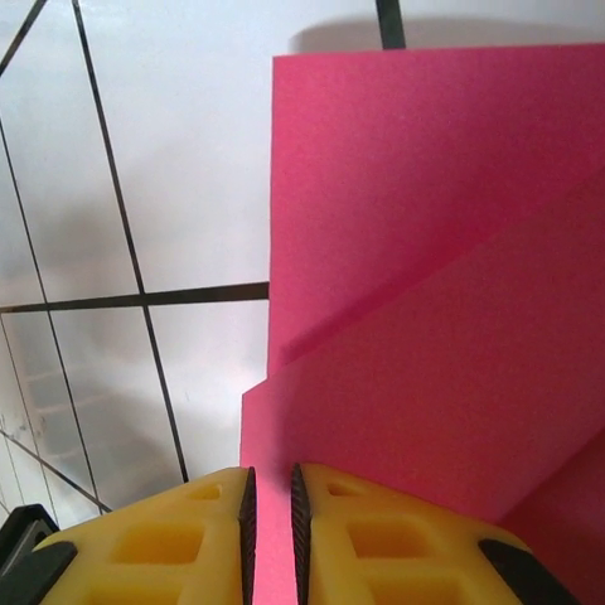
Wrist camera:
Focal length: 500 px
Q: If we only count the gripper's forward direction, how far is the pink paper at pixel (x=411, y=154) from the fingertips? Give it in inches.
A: The fingertips would draw level with the pink paper at pixel (x=411, y=154) after a forward move of 0.2in.
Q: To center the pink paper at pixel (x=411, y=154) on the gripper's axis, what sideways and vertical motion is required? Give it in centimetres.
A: The sideways and vertical offset from the gripper's axis to the pink paper at pixel (x=411, y=154) is 1.9cm right and 6.0cm up.
